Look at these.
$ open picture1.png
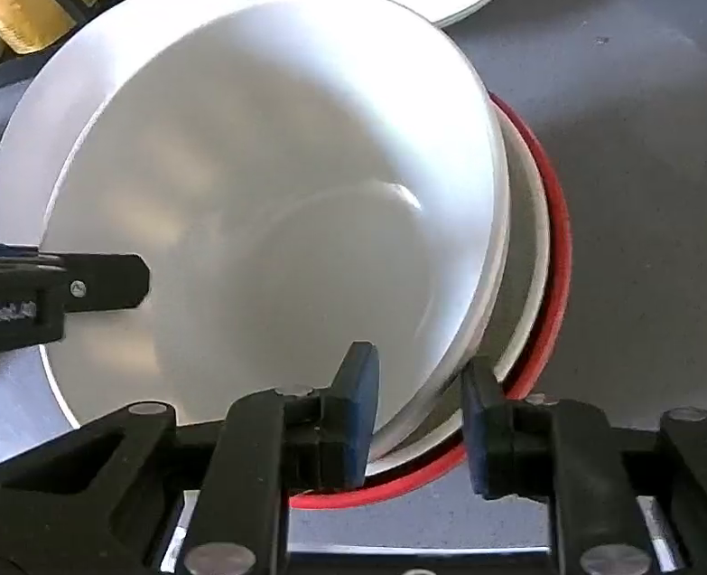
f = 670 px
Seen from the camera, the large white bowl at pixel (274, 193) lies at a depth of 9.0 in.
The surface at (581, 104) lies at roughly 12.4 in from the camera.
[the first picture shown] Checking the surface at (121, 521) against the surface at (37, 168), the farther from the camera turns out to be the surface at (37, 168).
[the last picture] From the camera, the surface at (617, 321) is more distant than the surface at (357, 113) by 2.9 in.
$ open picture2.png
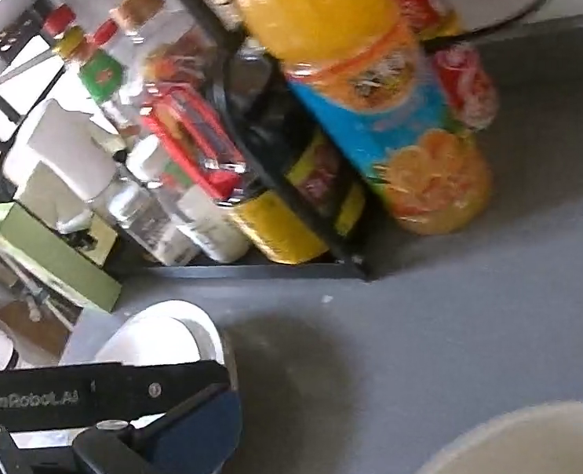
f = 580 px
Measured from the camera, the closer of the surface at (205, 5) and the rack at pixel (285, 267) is the surface at (205, 5).
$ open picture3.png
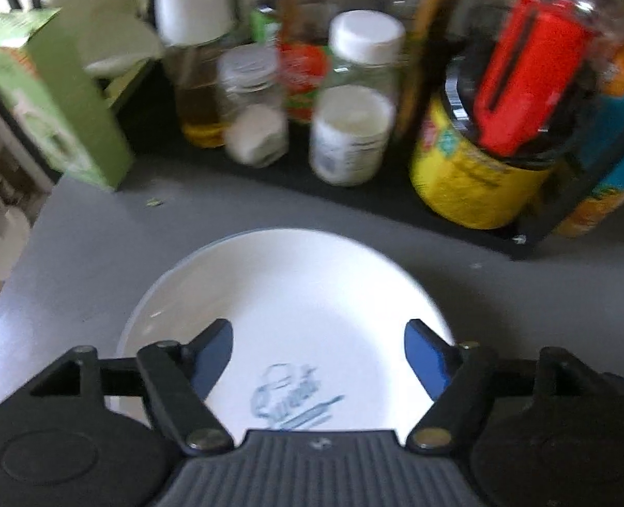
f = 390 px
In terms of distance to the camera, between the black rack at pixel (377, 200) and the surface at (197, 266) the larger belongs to the black rack at pixel (377, 200).
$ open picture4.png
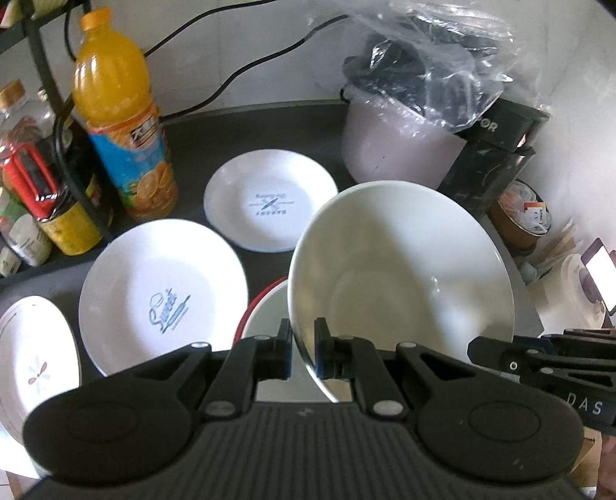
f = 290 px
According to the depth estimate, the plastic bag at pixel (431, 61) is 7.9 in from the camera.
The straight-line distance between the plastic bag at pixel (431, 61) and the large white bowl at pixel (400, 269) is 7.7 in.
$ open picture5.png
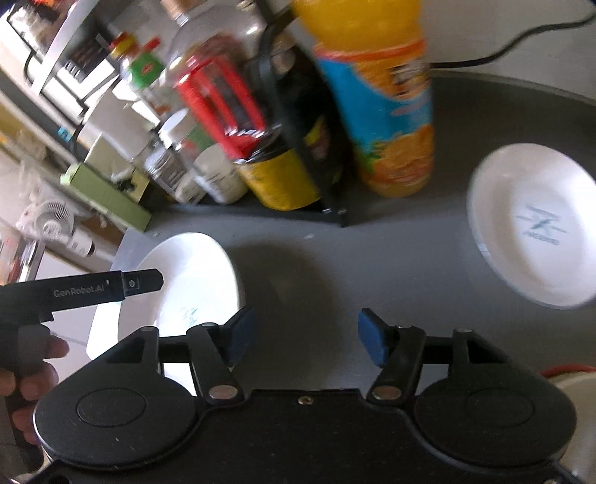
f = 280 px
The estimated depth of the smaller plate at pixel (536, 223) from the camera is 8.4 in.
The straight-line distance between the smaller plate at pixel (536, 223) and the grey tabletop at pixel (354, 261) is 8.1 in.
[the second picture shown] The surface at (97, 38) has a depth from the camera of 20.8 in.
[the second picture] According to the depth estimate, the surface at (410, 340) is 15.8 in from the camera.
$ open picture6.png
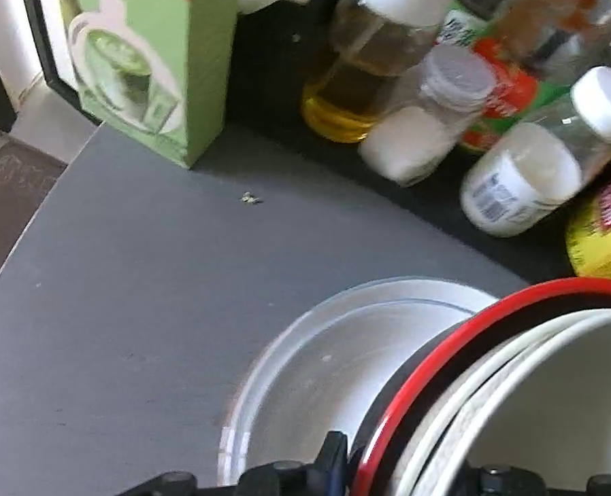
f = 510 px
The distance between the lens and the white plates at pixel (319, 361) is 10.6 in.
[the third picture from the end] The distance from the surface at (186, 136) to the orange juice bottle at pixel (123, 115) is 9.1 in.
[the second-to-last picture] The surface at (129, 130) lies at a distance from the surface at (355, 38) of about 12.8 in.
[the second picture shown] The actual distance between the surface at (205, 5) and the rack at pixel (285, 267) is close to 9.3 in.
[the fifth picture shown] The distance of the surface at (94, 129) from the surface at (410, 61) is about 15.0 in.
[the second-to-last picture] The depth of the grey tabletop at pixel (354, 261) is 11.1 in.
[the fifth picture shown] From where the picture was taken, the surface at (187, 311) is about 12.6 in away.
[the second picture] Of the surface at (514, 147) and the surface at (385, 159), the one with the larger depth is the surface at (514, 147).
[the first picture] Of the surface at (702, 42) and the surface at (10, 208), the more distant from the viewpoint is the surface at (10, 208).
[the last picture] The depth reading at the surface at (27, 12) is 34.4 in.
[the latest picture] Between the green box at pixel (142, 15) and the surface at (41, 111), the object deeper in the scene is the surface at (41, 111).
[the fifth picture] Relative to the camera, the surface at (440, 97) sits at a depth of 12.0 in.
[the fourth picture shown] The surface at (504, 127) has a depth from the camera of 8.5 in.
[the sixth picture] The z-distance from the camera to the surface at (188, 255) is 11.9 in.
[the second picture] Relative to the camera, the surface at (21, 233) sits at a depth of 23.6 in.
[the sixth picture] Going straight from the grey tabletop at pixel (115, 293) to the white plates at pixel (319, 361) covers 5.0 in.
